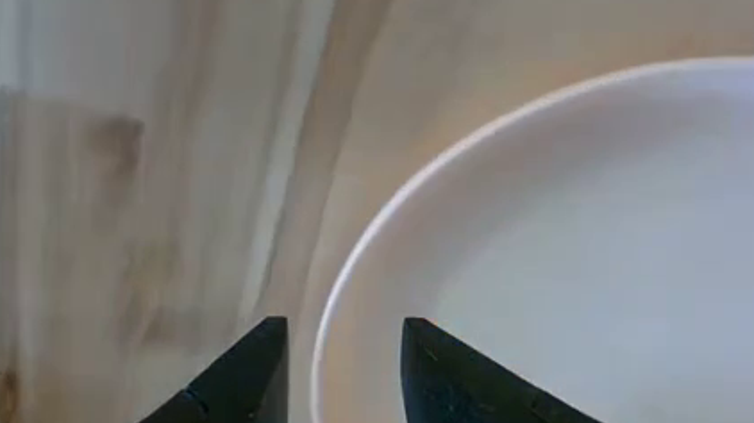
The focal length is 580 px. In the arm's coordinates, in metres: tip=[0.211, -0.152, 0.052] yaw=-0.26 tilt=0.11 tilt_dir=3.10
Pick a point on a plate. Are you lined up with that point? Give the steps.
Plate: pixel (622, 240)
Where the gripper would land: (357, 250)
Offset right in the picture ≈ 0.074 m
Offset up in the picture ≈ -0.001 m
Picture right, in the arm's axes = (cos(yaw), sin(yaw)) = (cos(-0.26), sin(-0.26)) = (0.966, -0.257)
Picture up, in the arm's axes = (-sin(yaw), cos(yaw)) = (0.257, 0.966)
Move = offset right × picture right + offset up × picture up = 0.074 × (0.966, -0.257) + (-0.001) × (0.257, 0.966) = (0.071, -0.020) m
Goal = tip + move = (0.211, -0.152) + (0.071, -0.020) = (0.282, -0.172) m
Distance to move = √(0.071² + (-0.020)²) = 0.074 m
Lined up (within 0.02 m)? 0.074 ≥ 0.02, so no
